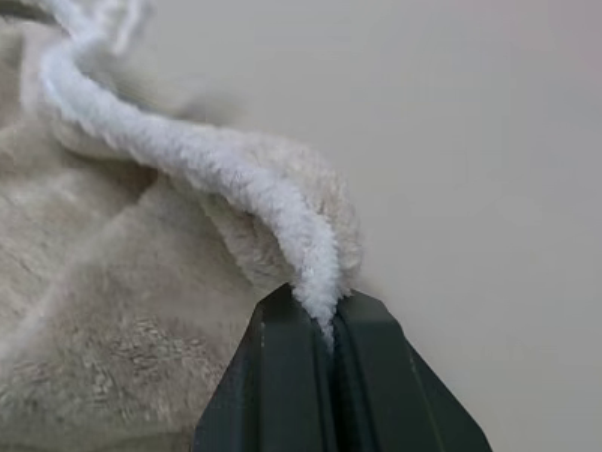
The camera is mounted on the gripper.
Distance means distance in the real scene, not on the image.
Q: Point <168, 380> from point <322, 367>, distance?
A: Around 41 mm
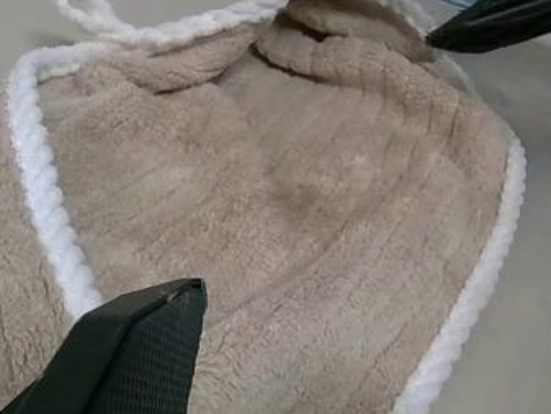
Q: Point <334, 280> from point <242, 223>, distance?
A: Around 36 mm
